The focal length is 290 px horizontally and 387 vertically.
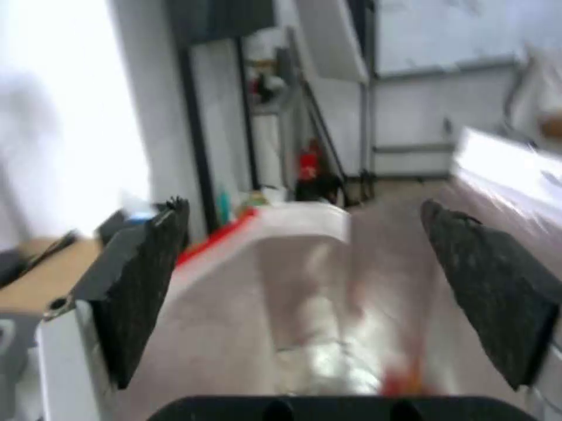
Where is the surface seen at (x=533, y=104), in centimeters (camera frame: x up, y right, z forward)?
(45.9, 143.9, 160.9)

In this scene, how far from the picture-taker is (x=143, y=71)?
770mm

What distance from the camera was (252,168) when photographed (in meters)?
1.445

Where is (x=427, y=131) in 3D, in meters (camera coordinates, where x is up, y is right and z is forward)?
(0.620, 1.490, 2.907)

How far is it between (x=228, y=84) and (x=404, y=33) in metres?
1.924

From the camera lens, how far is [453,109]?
279.9cm

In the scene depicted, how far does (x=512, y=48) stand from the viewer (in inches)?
94.44

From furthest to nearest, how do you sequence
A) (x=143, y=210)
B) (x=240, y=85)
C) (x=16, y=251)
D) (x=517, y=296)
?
(x=240, y=85), (x=16, y=251), (x=143, y=210), (x=517, y=296)

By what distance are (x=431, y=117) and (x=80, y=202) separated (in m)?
2.994

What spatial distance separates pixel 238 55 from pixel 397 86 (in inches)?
82.07

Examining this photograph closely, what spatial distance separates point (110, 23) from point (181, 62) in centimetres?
17.7

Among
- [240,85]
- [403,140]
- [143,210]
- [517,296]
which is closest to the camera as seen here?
[517,296]

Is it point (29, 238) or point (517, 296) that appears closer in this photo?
point (517, 296)

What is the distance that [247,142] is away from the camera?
139.4cm

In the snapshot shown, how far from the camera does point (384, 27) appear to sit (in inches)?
95.85

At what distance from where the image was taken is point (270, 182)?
1977mm

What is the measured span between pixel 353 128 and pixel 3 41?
2708 millimetres

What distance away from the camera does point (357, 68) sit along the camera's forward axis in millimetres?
1513

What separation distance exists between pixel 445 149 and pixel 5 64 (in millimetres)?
3279

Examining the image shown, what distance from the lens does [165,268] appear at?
100 millimetres

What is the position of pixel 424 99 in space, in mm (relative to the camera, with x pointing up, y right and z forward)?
(834, 1409, 2803)

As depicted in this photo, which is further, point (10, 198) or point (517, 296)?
point (10, 198)

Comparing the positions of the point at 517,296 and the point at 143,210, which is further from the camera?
the point at 143,210
